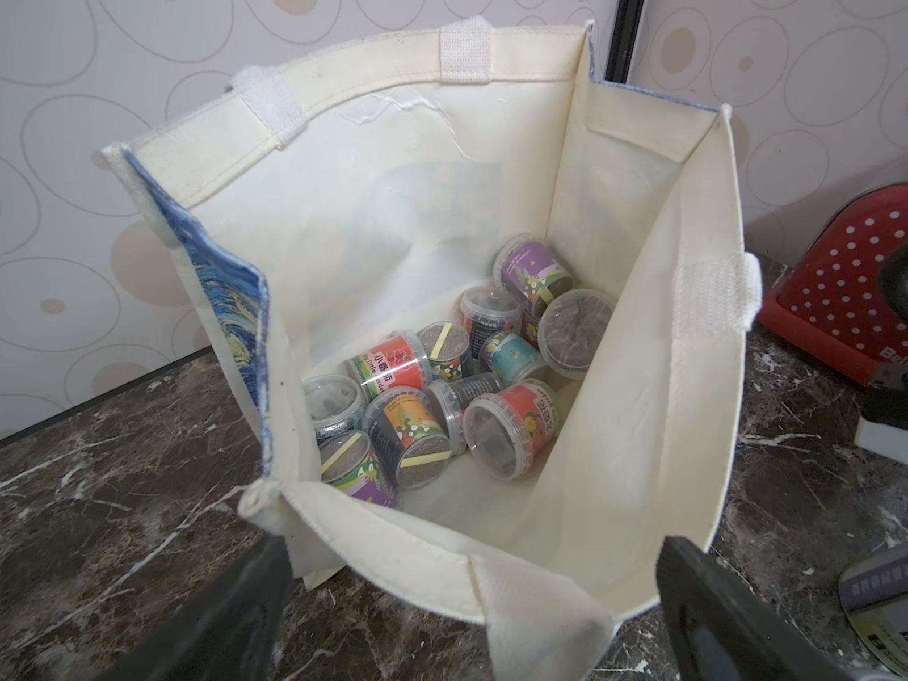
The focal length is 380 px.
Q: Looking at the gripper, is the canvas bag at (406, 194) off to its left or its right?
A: Left, no doubt.
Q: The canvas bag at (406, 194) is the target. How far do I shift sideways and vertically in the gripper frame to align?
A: Move 61 mm to the left and 42 mm up.
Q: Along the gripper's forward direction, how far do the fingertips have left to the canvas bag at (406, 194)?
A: Still 302 mm.
